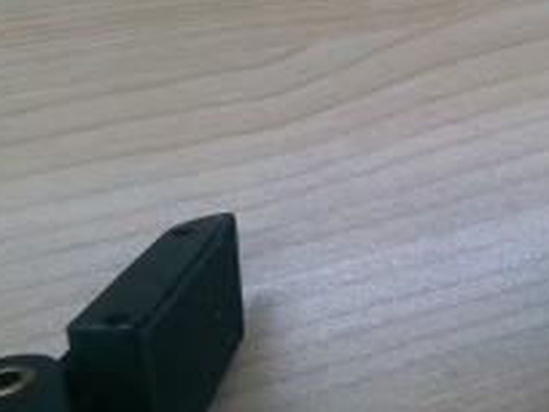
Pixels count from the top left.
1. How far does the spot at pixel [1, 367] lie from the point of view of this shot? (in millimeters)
I'd estimate 69 millimeters.
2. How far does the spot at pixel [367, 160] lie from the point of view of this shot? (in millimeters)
I'd estimate 122 millimeters.
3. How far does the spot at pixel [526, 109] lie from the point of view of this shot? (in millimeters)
I'd estimate 123 millimeters.
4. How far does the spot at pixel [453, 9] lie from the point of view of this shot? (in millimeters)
I'd estimate 141 millimeters.
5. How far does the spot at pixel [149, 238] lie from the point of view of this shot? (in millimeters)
I'd estimate 120 millimeters.
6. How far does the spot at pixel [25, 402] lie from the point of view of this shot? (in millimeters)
I'd estimate 63 millimeters.
